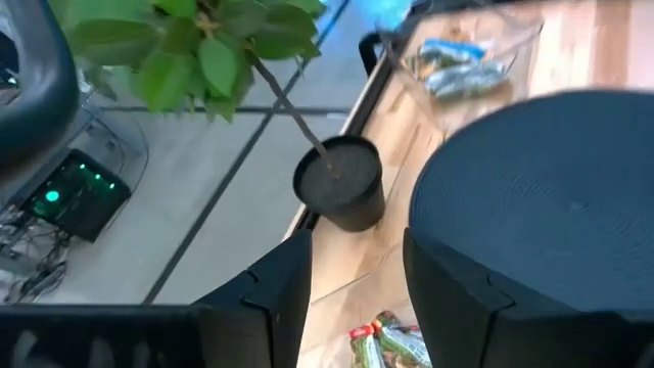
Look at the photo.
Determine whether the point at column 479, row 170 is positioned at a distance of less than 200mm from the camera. No.
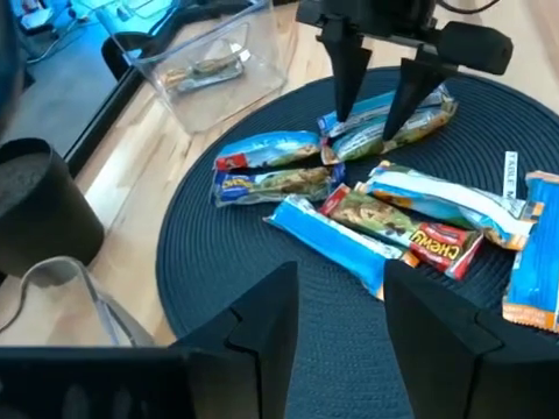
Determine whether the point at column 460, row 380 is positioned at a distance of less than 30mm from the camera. No.
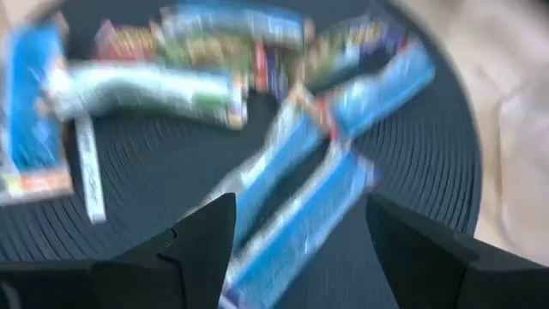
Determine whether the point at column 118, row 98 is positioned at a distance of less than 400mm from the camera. Yes.
